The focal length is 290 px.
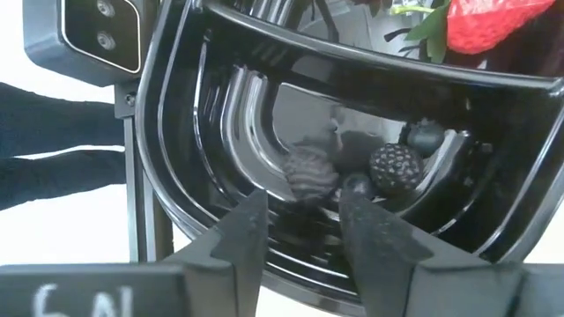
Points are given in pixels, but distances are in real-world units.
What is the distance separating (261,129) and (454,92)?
8.4 cm

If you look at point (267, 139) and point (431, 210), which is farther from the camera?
point (267, 139)

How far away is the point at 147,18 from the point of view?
17.0 cm

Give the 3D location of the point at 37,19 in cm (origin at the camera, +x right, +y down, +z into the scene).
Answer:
(-10.6, -6.1, 12.3)

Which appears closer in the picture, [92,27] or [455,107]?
[455,107]

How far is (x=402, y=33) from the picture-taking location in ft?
0.449

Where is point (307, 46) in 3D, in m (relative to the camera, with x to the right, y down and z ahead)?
(0.011, -0.045, 0.114)

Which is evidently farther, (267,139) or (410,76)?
(267,139)

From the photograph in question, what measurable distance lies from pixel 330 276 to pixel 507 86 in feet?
0.293

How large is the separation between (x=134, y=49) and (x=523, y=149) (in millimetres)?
183

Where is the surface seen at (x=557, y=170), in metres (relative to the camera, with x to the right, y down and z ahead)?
(0.084, 0.003, 0.086)

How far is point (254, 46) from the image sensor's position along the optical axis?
12.9cm

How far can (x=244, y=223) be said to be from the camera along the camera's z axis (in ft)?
0.245

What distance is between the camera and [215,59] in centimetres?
14.1

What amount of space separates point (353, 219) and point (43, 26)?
15.0 centimetres

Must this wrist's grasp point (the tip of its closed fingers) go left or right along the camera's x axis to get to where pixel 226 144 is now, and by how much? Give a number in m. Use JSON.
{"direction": "left", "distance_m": 0.038}

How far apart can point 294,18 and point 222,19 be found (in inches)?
1.73

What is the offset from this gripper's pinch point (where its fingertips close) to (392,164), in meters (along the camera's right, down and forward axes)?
(0.035, -0.016, 0.007)

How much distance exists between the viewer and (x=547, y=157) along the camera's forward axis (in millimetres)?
89

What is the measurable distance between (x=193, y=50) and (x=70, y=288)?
12.1 centimetres

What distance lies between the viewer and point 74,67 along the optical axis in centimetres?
13.3

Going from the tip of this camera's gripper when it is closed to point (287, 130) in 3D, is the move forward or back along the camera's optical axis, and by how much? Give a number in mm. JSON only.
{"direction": "forward", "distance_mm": 31}

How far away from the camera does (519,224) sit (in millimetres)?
90

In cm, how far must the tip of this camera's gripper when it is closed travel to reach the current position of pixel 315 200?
2.0

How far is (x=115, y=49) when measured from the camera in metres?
0.145
